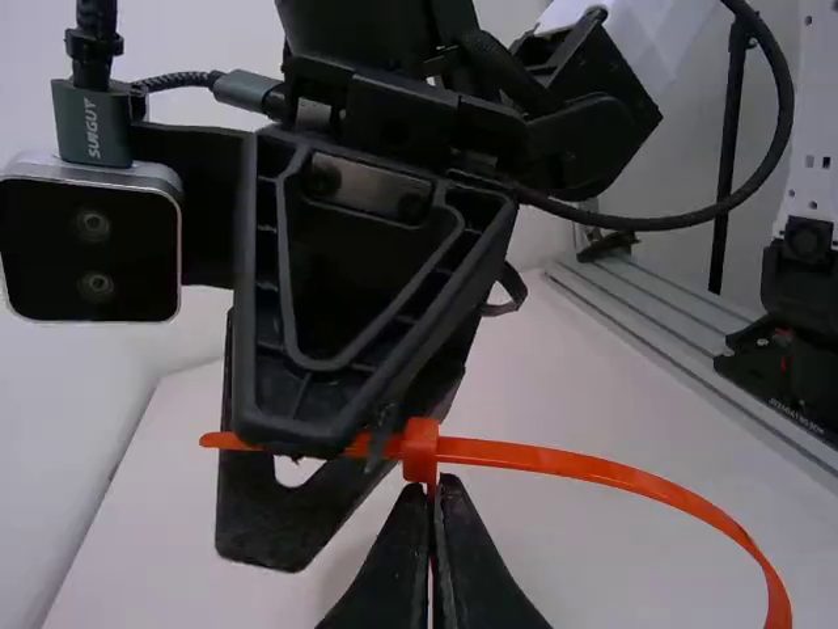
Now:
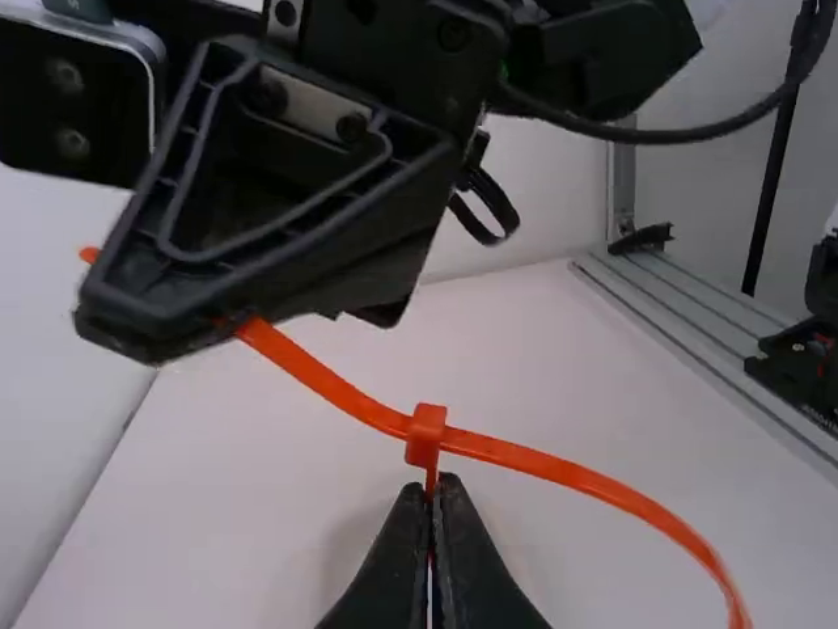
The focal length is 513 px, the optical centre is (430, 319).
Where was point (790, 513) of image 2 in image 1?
[768, 505]
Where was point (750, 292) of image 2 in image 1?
[717, 290]
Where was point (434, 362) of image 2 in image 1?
hidden
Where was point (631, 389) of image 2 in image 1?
[610, 396]
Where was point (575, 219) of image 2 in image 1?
[543, 230]
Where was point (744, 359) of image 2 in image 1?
[713, 357]
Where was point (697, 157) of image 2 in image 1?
[655, 162]
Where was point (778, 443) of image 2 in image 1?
[753, 437]
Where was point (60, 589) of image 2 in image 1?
out of view
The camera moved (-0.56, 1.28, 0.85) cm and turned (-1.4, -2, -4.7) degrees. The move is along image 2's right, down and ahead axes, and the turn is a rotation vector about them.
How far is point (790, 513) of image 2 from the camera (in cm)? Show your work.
Match in image 1: (768, 505)
Lens distortion: small
Corrected for the turn = (768, 505) rotated by (1.4, 2, 4.7) degrees = (775, 523)
Shift in x = 775 − 790 = -15 px
Pixels from centre = 775 − 430 = 345 px
Depth = (focal length × move right − pixels from centre × move ahead) ÷ shift = (513 × (-0.56) − 345 × 0.85) ÷ (-15) = (-287.28 − 293.25) ÷ (-15) = -580.53 ÷ (-15) = 38.7 cm
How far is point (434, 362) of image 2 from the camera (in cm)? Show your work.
Match in image 1: hidden, so can't triangulate
Estimated depth ≈ 67.1 cm
